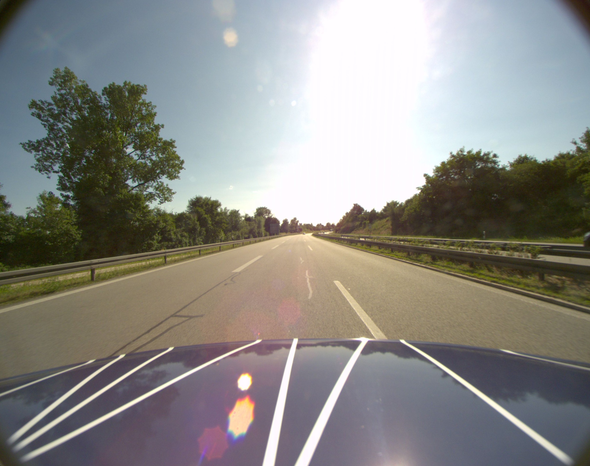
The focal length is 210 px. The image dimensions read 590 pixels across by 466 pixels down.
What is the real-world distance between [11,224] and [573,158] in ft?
200

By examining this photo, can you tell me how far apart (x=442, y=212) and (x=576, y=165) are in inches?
696

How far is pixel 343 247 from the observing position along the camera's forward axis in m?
20.6

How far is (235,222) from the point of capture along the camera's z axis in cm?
7774

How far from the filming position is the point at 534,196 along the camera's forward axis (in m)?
24.9

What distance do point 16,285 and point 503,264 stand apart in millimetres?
12608

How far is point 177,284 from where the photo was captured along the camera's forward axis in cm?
701

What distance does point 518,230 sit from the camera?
23115 millimetres

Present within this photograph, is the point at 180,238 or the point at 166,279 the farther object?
the point at 180,238

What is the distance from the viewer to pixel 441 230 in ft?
119

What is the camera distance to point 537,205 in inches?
958

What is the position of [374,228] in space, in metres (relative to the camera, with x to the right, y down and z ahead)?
(27.42, -2.55, 72.34)

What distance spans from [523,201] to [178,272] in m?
37.7

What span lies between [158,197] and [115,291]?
4661cm

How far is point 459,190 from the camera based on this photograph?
107ft

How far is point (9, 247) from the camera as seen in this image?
25022mm

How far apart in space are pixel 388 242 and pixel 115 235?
35350 millimetres

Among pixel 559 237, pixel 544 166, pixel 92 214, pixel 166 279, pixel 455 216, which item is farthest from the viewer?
pixel 455 216

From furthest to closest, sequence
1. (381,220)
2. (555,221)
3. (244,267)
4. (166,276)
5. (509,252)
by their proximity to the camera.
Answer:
(381,220) → (555,221) → (244,267) → (166,276) → (509,252)

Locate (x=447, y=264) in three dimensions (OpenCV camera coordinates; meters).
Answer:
(6.04, 1.16, 8.27)

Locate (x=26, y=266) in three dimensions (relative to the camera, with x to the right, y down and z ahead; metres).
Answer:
(-27.53, 3.17, 21.12)

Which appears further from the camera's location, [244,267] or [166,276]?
[244,267]
